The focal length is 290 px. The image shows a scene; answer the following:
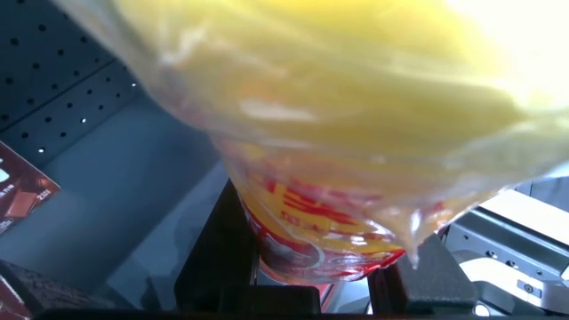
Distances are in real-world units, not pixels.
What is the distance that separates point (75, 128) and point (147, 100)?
0.270 ft

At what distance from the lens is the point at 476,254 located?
14.57 inches

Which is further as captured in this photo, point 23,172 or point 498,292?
point 498,292

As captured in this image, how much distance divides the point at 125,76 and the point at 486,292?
485 millimetres

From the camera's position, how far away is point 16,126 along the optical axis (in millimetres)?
258

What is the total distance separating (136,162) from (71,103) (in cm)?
8.5

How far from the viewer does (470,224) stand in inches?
15.35

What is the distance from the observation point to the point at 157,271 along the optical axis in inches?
9.70

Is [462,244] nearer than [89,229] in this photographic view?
No

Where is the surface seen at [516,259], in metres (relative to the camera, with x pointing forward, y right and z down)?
(0.370, 0.298, 0.123)

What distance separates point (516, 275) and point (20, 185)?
0.537 m

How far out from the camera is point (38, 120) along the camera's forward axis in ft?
0.887

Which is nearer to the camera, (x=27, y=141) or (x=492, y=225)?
(x=27, y=141)

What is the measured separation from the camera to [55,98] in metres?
0.275

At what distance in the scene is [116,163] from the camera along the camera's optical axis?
0.300 metres

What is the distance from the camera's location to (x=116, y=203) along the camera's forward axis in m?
0.278

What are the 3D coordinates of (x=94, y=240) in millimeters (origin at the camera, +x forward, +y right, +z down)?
(258, -169, 69)

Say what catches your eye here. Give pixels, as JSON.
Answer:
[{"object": "can", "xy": [356, 133]}]
